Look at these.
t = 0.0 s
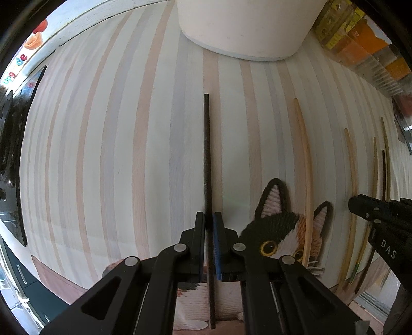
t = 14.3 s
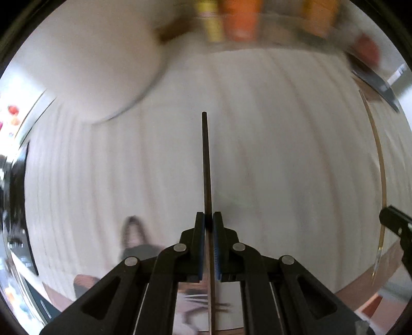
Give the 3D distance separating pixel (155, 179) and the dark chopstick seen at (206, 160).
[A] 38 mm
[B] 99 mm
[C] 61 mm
[C] 61 mm
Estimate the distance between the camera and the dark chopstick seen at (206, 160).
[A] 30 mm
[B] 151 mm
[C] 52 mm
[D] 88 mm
[B] 151 mm
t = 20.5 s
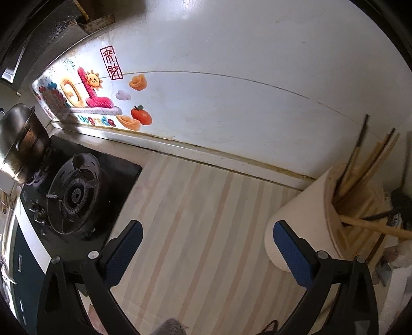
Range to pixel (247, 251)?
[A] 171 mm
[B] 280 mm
[B] 280 mm
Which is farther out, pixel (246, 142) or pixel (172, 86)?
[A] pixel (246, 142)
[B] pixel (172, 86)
[A] pixel (246, 142)
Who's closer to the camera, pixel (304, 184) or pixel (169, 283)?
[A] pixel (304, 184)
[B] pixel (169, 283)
[B] pixel (169, 283)
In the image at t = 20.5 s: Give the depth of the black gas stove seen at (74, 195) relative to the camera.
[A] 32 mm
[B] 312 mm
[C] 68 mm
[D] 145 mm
[B] 312 mm
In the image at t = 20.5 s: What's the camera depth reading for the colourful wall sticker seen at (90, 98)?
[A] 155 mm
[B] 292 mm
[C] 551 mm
[B] 292 mm
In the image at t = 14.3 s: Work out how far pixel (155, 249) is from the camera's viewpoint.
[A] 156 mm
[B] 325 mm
[A] 156 mm
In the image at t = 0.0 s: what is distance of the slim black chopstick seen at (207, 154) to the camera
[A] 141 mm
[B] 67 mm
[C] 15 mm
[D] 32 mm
[A] 141 mm
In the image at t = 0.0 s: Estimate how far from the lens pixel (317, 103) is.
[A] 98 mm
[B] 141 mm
[B] 141 mm
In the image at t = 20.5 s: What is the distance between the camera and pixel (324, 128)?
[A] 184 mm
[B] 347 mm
[A] 184 mm
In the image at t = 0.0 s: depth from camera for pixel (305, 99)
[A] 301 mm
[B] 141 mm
[B] 141 mm
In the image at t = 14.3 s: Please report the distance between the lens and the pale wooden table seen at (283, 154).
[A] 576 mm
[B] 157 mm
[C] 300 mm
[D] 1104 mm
[B] 157 mm
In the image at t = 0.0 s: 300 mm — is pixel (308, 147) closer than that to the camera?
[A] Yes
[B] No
[A] Yes
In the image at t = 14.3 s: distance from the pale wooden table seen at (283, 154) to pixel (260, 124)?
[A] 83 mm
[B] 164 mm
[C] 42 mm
[C] 42 mm
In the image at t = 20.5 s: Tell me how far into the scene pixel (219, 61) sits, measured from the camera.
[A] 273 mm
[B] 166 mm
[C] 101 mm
[B] 166 mm
